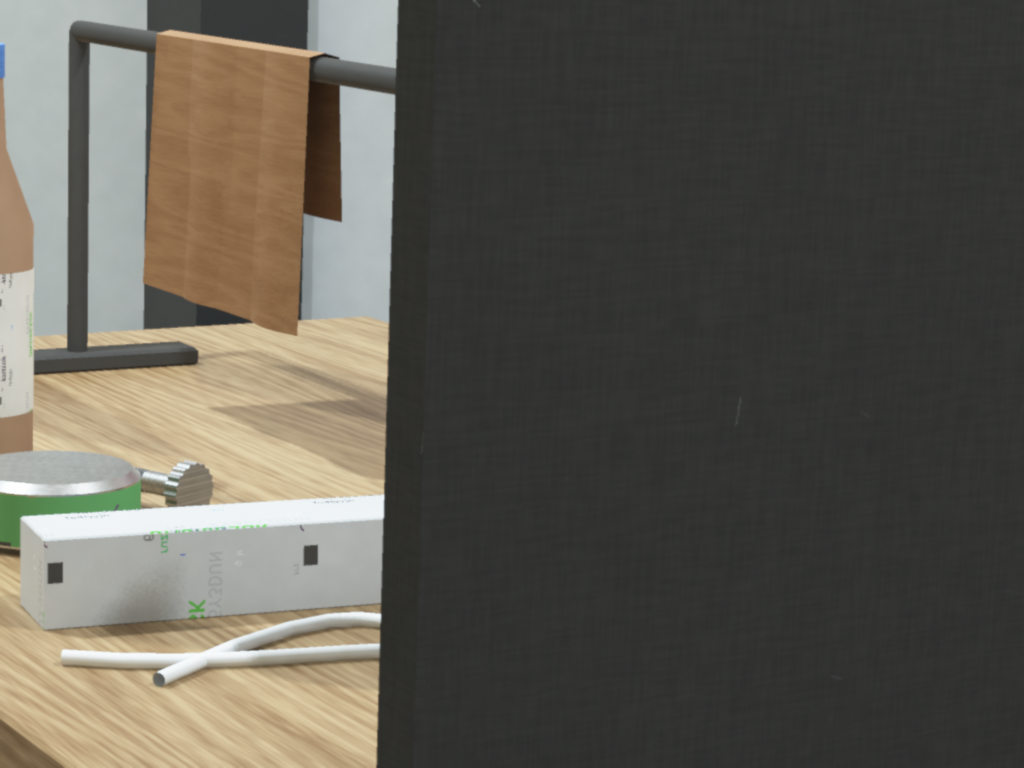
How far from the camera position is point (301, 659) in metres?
1.073

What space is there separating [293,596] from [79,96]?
2.048 ft

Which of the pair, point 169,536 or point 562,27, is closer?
point 562,27

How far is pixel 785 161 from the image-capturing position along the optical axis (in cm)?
73.7

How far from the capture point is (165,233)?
1544 mm

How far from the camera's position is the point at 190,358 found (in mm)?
1742

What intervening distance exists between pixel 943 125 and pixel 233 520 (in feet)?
1.558

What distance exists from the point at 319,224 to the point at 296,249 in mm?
3201

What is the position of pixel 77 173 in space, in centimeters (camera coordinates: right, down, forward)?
(-28.2, -13.6, 168.8)

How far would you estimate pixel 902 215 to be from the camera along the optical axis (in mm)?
763

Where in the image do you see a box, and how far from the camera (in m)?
[201,561], 1.131 m

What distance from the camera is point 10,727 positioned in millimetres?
988

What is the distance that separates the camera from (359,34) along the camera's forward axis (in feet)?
14.853

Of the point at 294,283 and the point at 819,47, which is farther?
the point at 294,283

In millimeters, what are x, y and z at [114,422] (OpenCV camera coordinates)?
(-236, 23, 1549)

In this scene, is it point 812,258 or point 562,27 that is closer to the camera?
point 562,27

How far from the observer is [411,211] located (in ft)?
2.249

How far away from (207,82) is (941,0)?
2.598 feet
